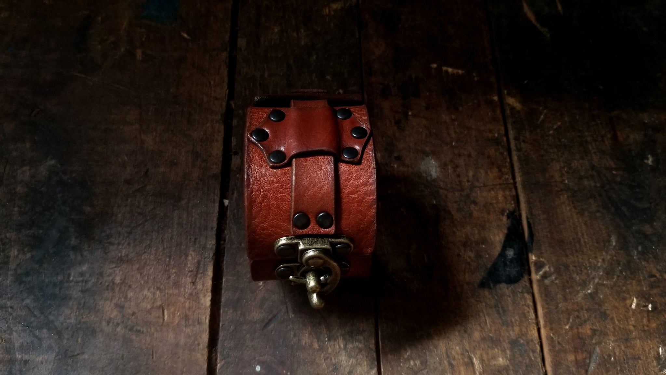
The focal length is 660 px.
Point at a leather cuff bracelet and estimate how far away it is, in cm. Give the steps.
Pixel: (310, 191)
Edge pixels: (306, 92), (314, 307)
Size in pixels = sqrt((314 - 306)^2 + (307 - 92)^2) = 215 px
Physical size: about 7.3 cm
Distance = focal length * physical size / size in pixels = 660 * 7.3 / 215 = 22.4 cm
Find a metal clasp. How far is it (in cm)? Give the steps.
Pixel: (317, 263)
Edge pixels: (315, 308), (317, 237)
Size in pixels = sqrt((317 - 315)^2 + (308 - 237)^2) = 71 px
Physical size: about 2.4 cm
Distance = focal length * physical size / size in pixels = 660 * 2.4 / 71 = 22.3 cm
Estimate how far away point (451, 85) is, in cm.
29.3
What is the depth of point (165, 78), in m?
0.28
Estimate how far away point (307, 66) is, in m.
0.29
